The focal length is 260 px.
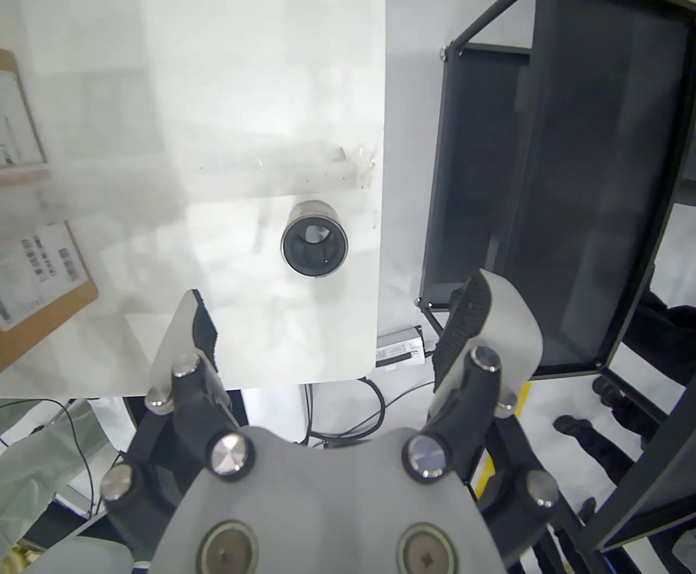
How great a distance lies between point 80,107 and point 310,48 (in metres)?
0.20

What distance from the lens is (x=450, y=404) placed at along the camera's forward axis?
0.07 m

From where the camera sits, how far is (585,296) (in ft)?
1.82

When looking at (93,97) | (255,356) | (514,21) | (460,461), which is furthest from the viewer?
(514,21)

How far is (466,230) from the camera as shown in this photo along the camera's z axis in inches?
33.60

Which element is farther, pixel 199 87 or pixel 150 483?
pixel 199 87

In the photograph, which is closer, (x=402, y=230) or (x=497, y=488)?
(x=497, y=488)

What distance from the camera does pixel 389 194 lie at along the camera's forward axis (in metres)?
0.85

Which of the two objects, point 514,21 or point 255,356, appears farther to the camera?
point 514,21

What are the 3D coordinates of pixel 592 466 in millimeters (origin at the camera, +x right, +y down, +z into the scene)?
(1648, 1234, 1486)

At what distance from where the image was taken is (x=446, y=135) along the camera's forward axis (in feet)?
2.48

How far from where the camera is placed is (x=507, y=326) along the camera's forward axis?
3.23 inches

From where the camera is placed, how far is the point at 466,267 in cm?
90.3

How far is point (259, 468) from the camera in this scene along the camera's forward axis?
0.06 meters

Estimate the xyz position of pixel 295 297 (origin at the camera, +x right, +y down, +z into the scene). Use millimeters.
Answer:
(-50, 23, 290)

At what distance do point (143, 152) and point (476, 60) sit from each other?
0.86m

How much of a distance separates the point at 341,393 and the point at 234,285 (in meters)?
1.00

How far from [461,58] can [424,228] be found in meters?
0.49

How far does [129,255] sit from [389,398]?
1154 mm

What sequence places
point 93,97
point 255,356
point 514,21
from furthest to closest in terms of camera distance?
point 514,21, point 255,356, point 93,97

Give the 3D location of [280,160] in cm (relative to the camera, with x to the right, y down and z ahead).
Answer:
(-5.3, -10.4, 22.9)

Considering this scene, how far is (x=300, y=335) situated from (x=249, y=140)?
0.21 metres

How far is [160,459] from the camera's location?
6.9cm
